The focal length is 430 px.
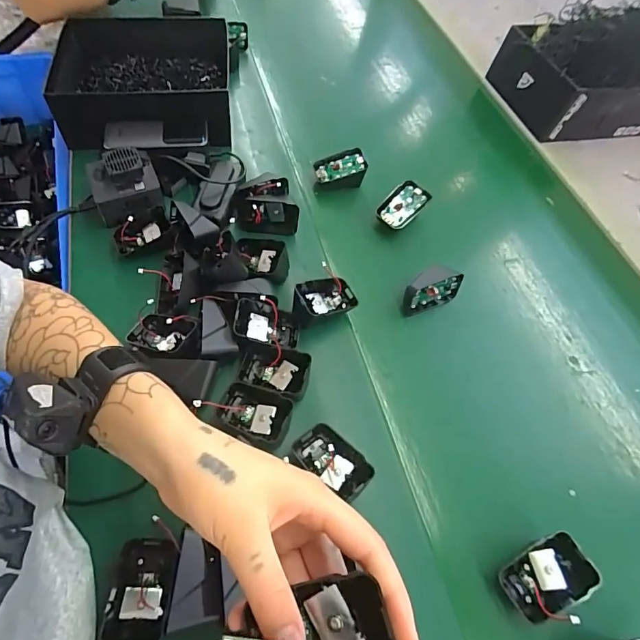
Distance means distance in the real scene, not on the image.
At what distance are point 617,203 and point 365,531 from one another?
26.13 inches

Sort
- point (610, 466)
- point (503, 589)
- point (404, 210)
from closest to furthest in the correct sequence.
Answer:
point (503, 589)
point (610, 466)
point (404, 210)

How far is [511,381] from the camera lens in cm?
50.2

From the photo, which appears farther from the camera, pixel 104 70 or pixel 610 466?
pixel 104 70

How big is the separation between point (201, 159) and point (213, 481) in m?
0.44

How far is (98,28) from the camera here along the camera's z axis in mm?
569

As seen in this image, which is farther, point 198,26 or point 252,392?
point 198,26

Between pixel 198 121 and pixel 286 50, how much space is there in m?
0.66

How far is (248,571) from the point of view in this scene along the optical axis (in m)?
0.20

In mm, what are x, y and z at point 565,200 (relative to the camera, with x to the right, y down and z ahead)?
(349, -175, 657)

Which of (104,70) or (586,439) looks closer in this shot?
(586,439)

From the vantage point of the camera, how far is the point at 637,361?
53.9 cm

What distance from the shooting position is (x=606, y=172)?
27.83 inches

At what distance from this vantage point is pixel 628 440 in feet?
1.58

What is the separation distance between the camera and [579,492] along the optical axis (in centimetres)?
44.1

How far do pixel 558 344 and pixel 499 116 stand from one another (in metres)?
0.48

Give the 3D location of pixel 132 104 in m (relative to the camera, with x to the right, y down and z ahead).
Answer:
(-0.243, -0.277, 0.512)

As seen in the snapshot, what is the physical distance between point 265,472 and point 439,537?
246 millimetres

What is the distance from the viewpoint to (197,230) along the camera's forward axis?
1.542 feet

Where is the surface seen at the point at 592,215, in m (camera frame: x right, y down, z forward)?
(0.382, -0.151, 0.650)

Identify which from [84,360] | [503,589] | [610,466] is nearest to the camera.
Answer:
[84,360]

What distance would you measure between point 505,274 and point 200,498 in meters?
0.47

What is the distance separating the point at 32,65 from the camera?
707 millimetres
